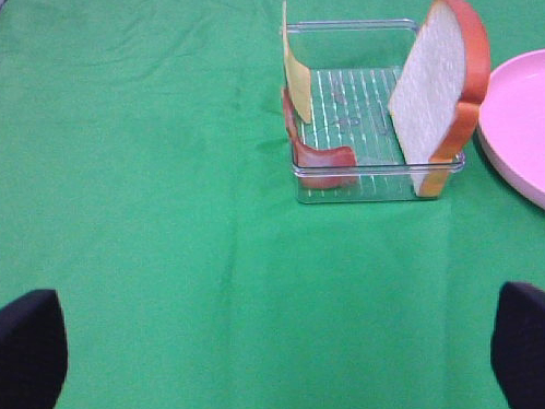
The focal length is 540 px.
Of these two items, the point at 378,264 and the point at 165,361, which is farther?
the point at 378,264

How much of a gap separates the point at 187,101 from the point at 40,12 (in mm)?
232

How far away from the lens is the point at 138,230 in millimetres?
432

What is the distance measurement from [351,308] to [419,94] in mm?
183

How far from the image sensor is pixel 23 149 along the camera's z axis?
0.485 meters

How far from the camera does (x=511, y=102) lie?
1.668ft

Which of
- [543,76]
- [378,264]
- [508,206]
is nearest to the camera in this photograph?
[378,264]

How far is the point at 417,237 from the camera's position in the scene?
42.7 centimetres

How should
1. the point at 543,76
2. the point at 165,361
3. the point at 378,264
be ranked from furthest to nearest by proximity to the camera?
the point at 543,76
the point at 378,264
the point at 165,361

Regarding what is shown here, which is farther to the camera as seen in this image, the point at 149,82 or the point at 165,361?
the point at 149,82

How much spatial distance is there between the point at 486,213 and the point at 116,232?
0.299 metres

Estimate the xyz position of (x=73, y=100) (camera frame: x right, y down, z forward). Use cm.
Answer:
(-19.3, -10.2, 52.5)

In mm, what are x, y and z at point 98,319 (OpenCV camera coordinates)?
(-122, 81, 388)

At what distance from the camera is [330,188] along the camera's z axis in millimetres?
443

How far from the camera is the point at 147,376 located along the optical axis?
1.192ft

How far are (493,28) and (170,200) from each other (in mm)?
407

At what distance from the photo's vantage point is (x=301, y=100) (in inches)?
19.54

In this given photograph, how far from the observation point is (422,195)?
17.42 inches

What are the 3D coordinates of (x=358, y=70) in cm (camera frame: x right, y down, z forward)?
(8.9, -13.8, 55.0)

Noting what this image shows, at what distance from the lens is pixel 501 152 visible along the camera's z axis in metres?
0.471

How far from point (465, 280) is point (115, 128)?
33.1cm

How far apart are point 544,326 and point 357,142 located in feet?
1.295

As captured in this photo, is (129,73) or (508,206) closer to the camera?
(508,206)
